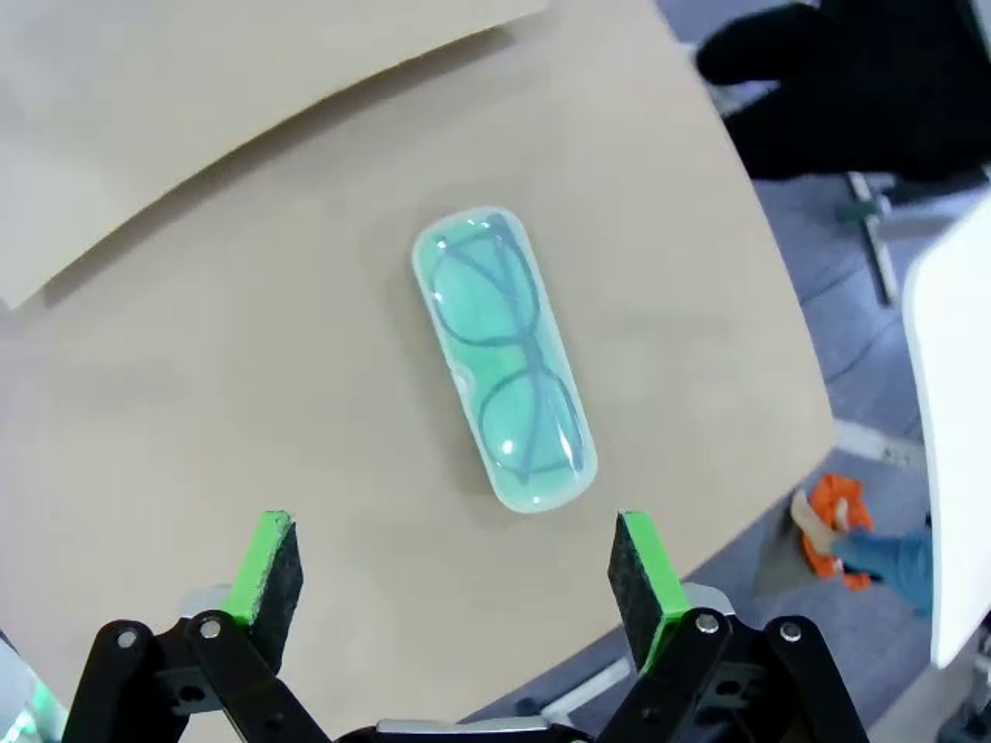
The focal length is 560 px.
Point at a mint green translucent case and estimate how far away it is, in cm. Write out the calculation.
Location: (476, 271)
Edge pixels: (456, 213), (557, 505)
Apparent size = sqrt((557 - 456)**2 + (505 - 213)**2) = 309 px
True size ~ 16.1 cm
Distance from the camera = focal length * true size / apparent size = 560 * 16.1 / 309 = 29.2 cm
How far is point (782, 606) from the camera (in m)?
1.60
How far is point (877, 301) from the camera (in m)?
1.53
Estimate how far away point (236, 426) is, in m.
0.28
